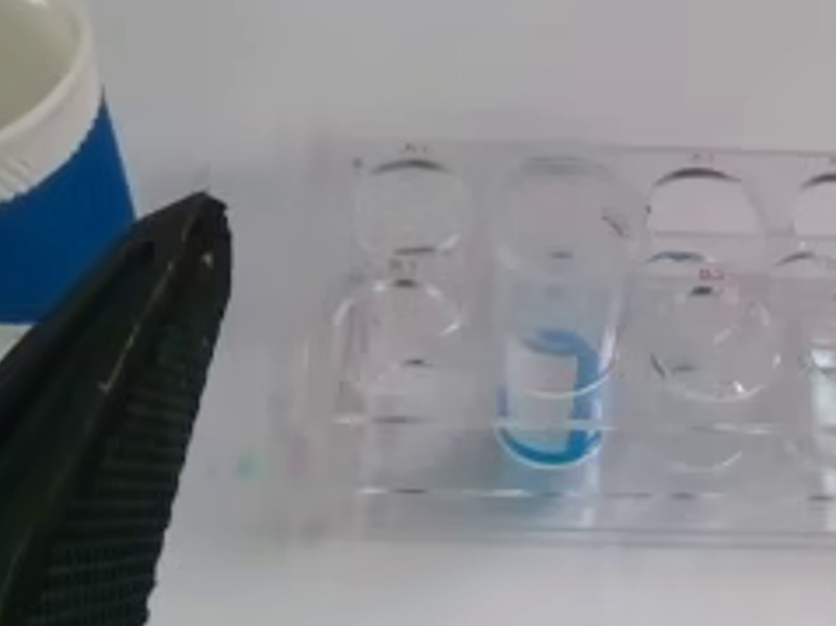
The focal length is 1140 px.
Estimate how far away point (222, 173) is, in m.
0.37
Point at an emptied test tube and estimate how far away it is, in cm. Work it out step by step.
Position in the image: (568, 215)
Endpoints: (568, 159), (568, 463)
Apparent size = 463 − 159 = 304 px
Actual size ≈ 7.5 cm
Depth = focal length × actual size ÷ apparent size = 1140 × 7.5 ÷ 304 = 28.1 cm
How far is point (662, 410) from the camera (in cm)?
27.8
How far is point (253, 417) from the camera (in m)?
0.33
